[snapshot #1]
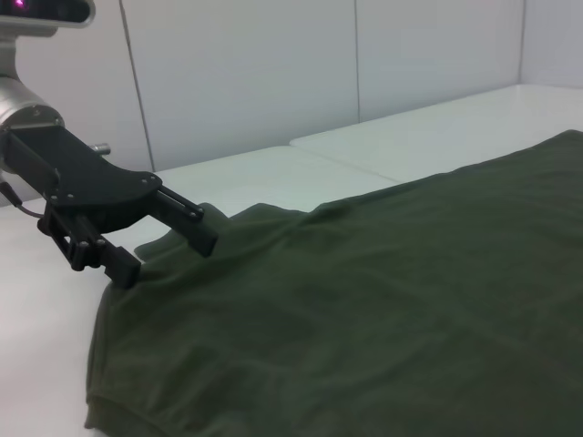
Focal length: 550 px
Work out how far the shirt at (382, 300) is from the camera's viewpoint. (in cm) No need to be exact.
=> 43 centimeters
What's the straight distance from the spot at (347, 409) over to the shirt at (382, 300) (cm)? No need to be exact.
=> 12 centimeters
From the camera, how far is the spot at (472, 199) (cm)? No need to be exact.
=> 62 centimeters
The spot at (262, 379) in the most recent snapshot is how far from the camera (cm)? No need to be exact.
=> 35 centimeters
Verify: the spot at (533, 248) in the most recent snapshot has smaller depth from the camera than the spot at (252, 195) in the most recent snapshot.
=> yes
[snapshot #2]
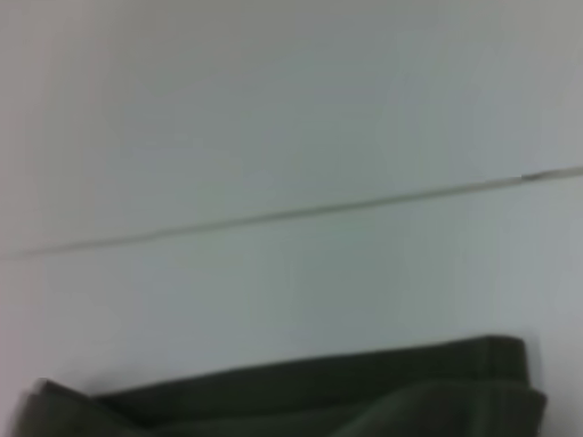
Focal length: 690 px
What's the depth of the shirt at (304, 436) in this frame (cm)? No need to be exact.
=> 29 centimeters
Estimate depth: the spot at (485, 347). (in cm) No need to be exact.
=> 27 centimeters
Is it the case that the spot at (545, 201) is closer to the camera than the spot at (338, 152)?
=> yes
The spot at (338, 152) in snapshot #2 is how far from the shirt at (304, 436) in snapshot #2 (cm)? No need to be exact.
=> 16 centimeters
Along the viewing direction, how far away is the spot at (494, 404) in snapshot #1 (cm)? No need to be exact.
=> 32 centimeters
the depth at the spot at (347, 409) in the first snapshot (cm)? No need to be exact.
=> 32 centimeters
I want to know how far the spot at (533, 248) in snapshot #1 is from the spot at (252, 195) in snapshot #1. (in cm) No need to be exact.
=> 34 centimeters
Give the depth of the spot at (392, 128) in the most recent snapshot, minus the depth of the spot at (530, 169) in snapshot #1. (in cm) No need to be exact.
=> -32 centimeters
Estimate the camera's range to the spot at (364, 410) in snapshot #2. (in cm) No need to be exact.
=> 28 centimeters
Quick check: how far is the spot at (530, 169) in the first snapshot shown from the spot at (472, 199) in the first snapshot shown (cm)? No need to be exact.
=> 13 centimeters
